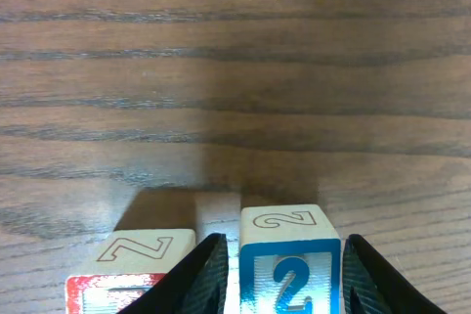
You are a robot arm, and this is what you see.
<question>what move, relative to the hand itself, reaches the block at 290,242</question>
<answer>Right by 0.3 cm, up by 0.7 cm, back by 0.4 cm.</answer>
